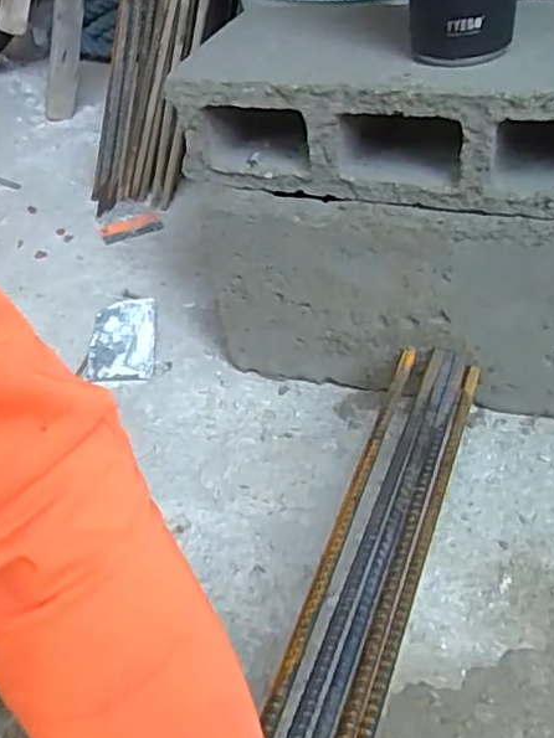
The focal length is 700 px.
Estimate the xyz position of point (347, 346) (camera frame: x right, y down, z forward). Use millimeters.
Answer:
(63, -22, 648)

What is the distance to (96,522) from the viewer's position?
0.707 feet

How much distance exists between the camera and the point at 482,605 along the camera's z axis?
0.528 metres

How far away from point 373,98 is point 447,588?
36.4 centimetres

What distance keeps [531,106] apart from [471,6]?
7.9 cm

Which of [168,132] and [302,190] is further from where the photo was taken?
[168,132]

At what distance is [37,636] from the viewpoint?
8.50 inches

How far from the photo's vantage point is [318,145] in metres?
0.543

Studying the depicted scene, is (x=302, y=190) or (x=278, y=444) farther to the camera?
(x=278, y=444)

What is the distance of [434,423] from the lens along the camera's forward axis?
22.15 inches

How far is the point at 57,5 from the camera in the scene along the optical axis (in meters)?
1.125

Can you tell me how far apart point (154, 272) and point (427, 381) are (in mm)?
419

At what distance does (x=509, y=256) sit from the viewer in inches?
20.96

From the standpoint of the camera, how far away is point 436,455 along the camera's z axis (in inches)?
21.50

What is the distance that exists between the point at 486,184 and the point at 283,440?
288mm

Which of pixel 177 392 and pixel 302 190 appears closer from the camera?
pixel 302 190

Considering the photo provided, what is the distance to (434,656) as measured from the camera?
1.662 feet

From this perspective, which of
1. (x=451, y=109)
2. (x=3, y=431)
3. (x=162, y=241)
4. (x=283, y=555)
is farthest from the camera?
(x=162, y=241)

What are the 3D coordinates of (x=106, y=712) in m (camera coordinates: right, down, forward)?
(-0.052, 0.102, 0.214)

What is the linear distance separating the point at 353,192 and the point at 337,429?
22.1 centimetres

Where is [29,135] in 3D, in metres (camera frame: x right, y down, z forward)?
(-0.455, -0.430, 1.232)

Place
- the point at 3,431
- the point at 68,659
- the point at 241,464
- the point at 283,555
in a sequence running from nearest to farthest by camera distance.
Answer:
1. the point at 3,431
2. the point at 68,659
3. the point at 283,555
4. the point at 241,464
